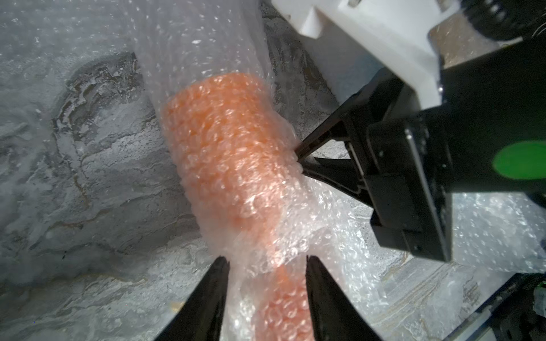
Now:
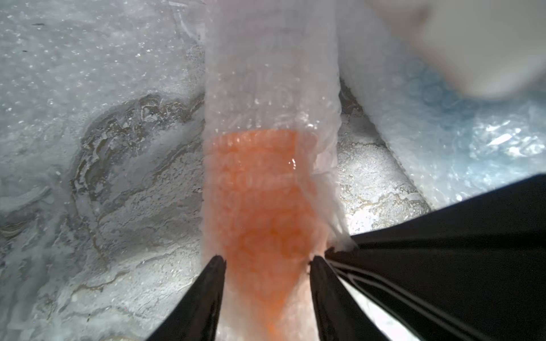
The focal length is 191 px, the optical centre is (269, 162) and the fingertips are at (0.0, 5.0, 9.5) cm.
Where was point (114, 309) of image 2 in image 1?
[94, 245]
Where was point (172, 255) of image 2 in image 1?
[158, 195]
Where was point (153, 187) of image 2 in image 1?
[142, 133]
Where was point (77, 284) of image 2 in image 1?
[53, 221]
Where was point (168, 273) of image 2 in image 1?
[154, 212]
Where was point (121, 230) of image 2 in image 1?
[106, 170]
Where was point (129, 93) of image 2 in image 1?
[122, 45]
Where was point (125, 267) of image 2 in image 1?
[108, 205]
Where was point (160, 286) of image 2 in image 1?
[145, 224]
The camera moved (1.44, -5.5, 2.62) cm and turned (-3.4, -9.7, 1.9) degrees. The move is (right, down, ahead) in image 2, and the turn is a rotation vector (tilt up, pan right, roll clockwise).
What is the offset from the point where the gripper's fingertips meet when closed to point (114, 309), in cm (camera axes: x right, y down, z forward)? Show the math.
Match in image 1: (94, 245)
Lens distortion: small
Without the rotation = (94, 245) rotated by (3.4, 9.7, -1.9) degrees = (151, 227)
Shift in y = 227 − 309 = -82 px
Pixels from centre = 227 − 162 = 65 px
Depth = (focal length × move down − pixels from centre × move ahead) ÷ shift = (191 × (-5.5) − 65 × 2.62) ÷ (-82) = (-1050.5 − 170.3) ÷ (-82) = -1220.8 ÷ (-82) = 14.9 cm
Right of the camera ≈ -12.1 cm
Down from the camera ≈ 10.8 cm
From the fingertips = (right, down, depth) − fingertips = (-12.1, 10.8, 14.9) − (0.0, 5.0, 9.5) = (-12.1, 5.8, 5.4) cm
Between the fingers? no
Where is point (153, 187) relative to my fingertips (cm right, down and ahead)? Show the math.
Match in image 1: (142, 133)
Lens distortion: small
Without the rotation = (142, 133) rotated by (3.4, 9.7, -1.9) degrees = (182, 128)
Shift in y = 128 − 187 = -59 px
Pixels from centre = 128 − 162 = -34 px
Depth = (focal length × move down − pixels from centre × move ahead) ÷ shift = (191 × (-5.5) − (-34) × 2.62) ÷ (-59) = (-1050.5 − (-89.08)) ÷ (-59) = -961.42 ÷ (-59) = 16.3 cm
Right of the camera = (x − centre x) × depth ÷ focal length = (153 − 269) × 16.3 ÷ 191 = -9.9 cm
Down from the camera = (y − centre y) × depth ÷ focal length = (187 − 162) × 16.3 ÷ 191 = 2.1 cm
From the fingertips = (right, down, depth) − fingertips = (-9.9, 2.1, 16.3) − (0.0, 5.0, 9.5) = (-9.9, -2.9, 6.8) cm
Between the fingers? no
